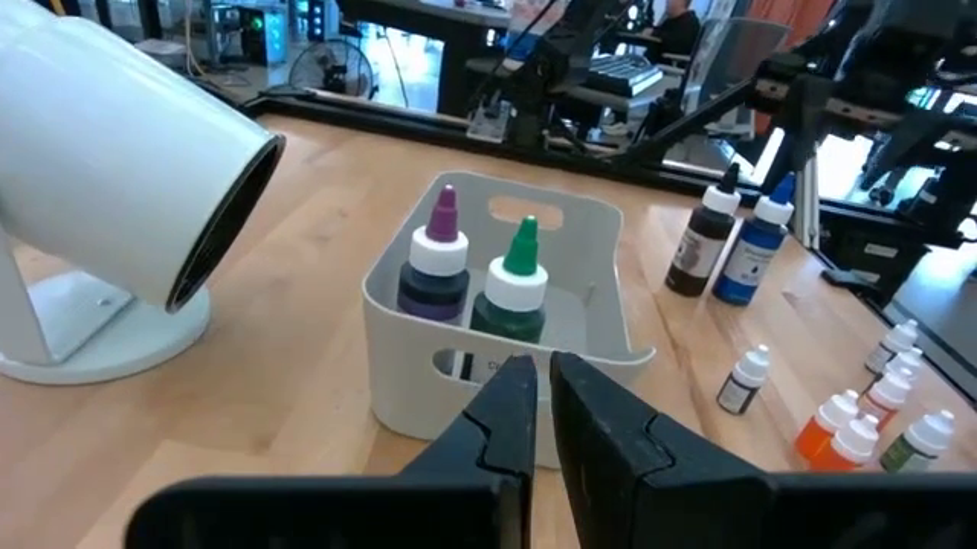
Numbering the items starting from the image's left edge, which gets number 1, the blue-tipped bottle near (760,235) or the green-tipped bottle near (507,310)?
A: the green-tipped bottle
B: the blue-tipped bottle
A
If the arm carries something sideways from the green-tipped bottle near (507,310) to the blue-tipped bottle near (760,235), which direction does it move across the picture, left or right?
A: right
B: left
A
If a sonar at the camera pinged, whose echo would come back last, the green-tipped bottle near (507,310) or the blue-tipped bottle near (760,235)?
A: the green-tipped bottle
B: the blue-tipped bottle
B
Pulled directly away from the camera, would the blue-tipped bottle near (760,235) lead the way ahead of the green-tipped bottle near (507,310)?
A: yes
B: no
A
